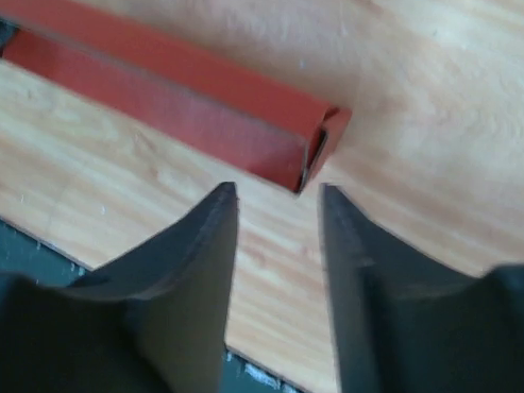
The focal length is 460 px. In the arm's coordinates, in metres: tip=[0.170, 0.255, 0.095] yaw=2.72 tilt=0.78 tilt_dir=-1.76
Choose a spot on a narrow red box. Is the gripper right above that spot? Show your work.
Narrow red box: at (259, 124)
Spot straight below the gripper: (310, 156)
Error right in the picture ≈ 0.001 m
Error up in the picture ≈ 0.023 m
Picture right, in the arm's axes = (cos(yaw), sin(yaw)) = (cos(2.72), sin(2.72)) = (-0.912, 0.409)
Picture up, in the arm's axes = (-sin(yaw), cos(yaw)) = (-0.409, -0.912)
Move = error right · picture right + error up · picture up = 0.001 · (-0.912, 0.409) + 0.023 · (-0.409, -0.912) = (-0.010, -0.021) m
Target = tip + move = (0.170, 0.255) + (-0.010, -0.021) = (0.160, 0.234) m
Distance to move = √((-0.010)² + (-0.021)²) = 0.023 m
Lined up (within 0.02 m)? 0.023 ≥ 0.02, so no
